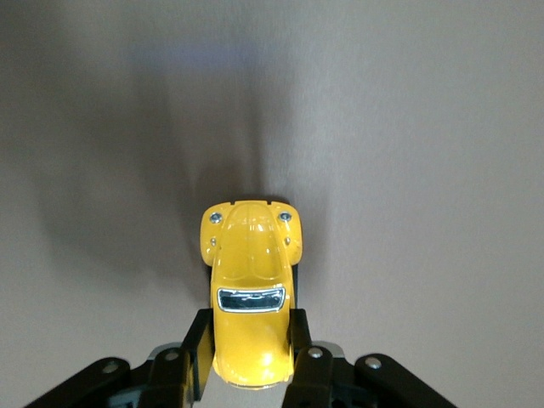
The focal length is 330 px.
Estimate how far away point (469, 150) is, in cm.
16.0
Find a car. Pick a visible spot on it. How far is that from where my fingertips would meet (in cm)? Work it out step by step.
Where the fingertips would meet: at (252, 325), depth: about 16.4 cm
Car: at (250, 285), depth: about 13.7 cm
Ahead = object depth - fingertip depth = 13.7 - 16.4 = -2.7 cm
Right of the fingertips: about 0.1 cm
Down from the fingertips: about -2.7 cm
Straight-line distance = sqrt(ahead^2 + right^2 + down^2) = sqrt((-2.7)^2 + 0.1^2 + (-2.7)^2) = 3.8 cm
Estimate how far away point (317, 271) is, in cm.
17.4
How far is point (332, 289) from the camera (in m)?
0.18
